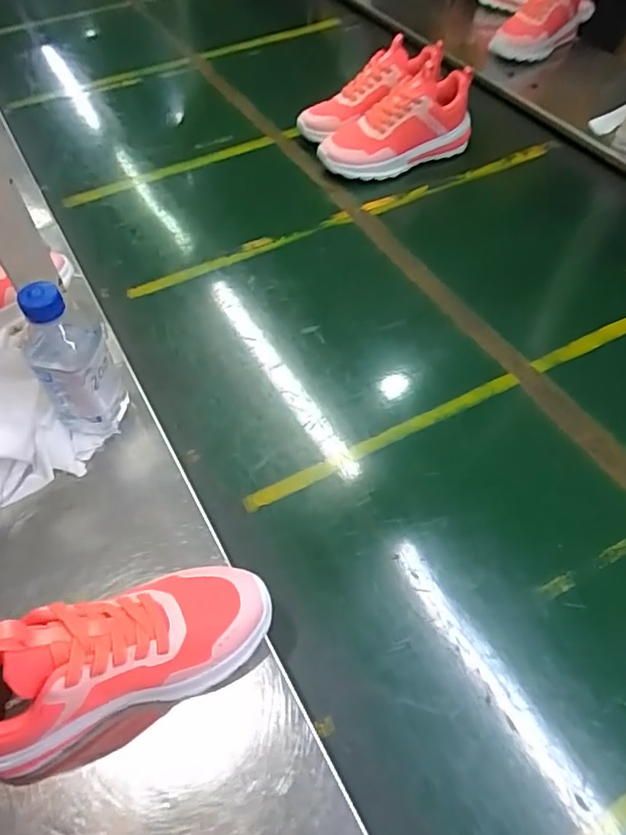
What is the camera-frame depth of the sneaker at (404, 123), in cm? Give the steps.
Edges: (317, 155), (468, 102)
Actual size parallel to the image plane ≈ 23.6 cm
Size in pixels = √((468 − 317)² + (155 − 102)²) = 160 px
Focal length ≈ 570 px
Depth = focal length × actual size ÷ size in pixels = 570 × 23.6 ÷ 160 = 84.1 cm
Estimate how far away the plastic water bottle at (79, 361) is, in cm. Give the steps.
Edges: (33, 282), (111, 436)
Actual size parallel to the image plane ≈ 15.7 cm
Size in pixels = √((111 − 33)² + (436 − 282)²) = 173 px
Depth = focal length × actual size ÷ size in pixels = 570 × 15.7 ÷ 173 = 51.7 cm
